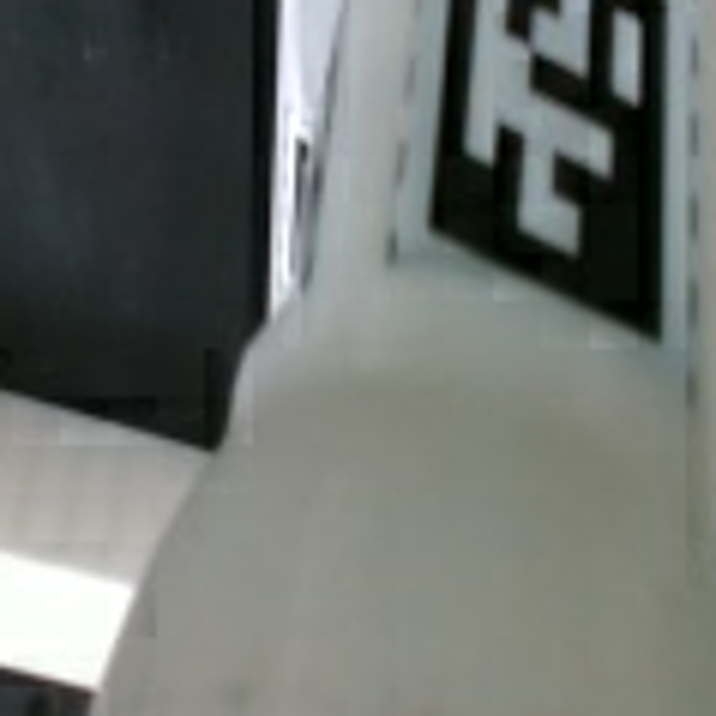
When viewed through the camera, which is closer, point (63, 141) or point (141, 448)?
point (63, 141)

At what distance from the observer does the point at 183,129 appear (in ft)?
0.683

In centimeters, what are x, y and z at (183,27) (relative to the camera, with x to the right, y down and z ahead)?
(-3.7, -4.0, 20.0)

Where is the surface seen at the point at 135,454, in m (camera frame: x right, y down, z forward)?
(-0.054, 0.013, 0.229)

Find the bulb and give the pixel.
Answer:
[430, 532]

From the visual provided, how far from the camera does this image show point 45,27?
0.199 m

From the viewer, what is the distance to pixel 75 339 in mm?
226

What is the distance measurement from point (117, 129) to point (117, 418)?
4.6 cm

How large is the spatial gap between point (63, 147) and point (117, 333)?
3.0 cm

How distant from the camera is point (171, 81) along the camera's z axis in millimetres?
204

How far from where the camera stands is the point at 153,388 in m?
0.231

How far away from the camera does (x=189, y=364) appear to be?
22.9 centimetres

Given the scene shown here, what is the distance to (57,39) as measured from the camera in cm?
20.0

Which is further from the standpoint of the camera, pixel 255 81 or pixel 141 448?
pixel 141 448

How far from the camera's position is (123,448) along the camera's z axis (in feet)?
0.752

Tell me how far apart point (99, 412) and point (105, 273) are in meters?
0.023

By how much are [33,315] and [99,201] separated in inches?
0.98
